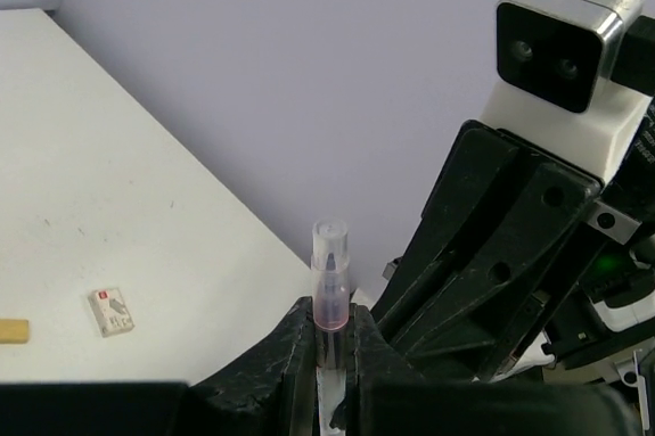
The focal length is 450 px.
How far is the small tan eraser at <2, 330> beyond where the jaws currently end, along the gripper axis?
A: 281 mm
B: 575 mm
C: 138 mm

C: 138 mm

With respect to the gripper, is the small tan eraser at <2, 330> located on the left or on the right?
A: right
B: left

B: left

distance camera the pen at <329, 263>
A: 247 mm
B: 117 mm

B: 117 mm

